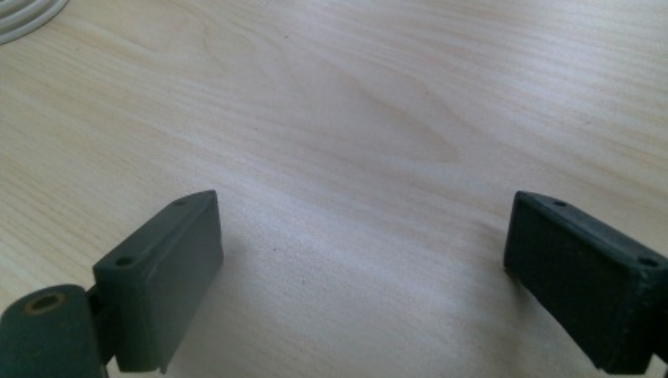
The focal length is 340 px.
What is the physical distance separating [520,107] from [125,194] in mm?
145

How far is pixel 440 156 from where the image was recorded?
0.120 metres

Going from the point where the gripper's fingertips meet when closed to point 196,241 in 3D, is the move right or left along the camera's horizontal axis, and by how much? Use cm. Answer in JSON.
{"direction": "left", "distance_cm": 3.9}

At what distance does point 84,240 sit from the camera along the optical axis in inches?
4.14

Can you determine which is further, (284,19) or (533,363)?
(284,19)

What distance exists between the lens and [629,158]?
0.391ft

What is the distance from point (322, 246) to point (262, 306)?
0.95 inches

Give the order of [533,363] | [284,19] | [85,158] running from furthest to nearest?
1. [284,19]
2. [85,158]
3. [533,363]

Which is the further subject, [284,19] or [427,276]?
[284,19]

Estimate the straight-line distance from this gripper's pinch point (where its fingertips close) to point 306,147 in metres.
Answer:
0.030

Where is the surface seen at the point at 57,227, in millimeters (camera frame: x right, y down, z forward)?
(-87, 12, 107)

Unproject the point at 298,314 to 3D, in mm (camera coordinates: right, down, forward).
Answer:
(-10, 35, 95)

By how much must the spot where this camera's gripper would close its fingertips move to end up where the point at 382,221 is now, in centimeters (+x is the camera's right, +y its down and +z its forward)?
(0.6, 0.4, -0.4)

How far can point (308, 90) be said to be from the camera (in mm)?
135

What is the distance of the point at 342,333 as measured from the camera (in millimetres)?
92

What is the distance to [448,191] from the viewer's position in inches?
4.45

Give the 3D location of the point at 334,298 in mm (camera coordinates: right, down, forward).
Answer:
(0, 31, 97)

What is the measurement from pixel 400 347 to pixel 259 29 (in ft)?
0.452

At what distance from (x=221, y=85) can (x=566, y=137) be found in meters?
0.132

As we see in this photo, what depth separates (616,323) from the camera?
0.199 ft

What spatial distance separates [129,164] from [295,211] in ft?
0.201

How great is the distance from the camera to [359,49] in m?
0.146

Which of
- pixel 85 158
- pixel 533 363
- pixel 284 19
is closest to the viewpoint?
pixel 533 363

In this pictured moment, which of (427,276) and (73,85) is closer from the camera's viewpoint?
(427,276)

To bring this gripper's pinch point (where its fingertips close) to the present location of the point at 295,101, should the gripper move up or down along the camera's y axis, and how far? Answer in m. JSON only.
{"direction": "up", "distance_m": 0.040}

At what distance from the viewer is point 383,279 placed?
3.91 inches

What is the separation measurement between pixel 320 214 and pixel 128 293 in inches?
2.41
